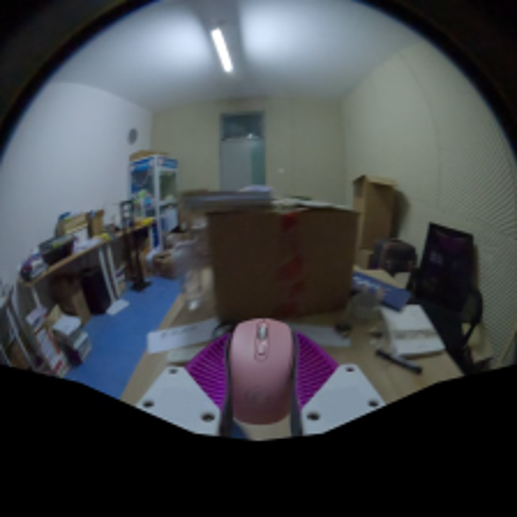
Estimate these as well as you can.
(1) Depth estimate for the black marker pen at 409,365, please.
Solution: Roughly 31.0cm.
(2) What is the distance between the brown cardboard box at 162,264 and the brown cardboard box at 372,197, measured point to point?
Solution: Roughly 266.9cm.
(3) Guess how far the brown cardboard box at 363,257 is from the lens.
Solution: Roughly 205.1cm.
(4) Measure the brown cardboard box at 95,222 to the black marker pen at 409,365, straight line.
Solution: Roughly 283.4cm.
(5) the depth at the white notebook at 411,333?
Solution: Roughly 40.9cm.
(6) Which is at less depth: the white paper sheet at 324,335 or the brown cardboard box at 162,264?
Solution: The white paper sheet.
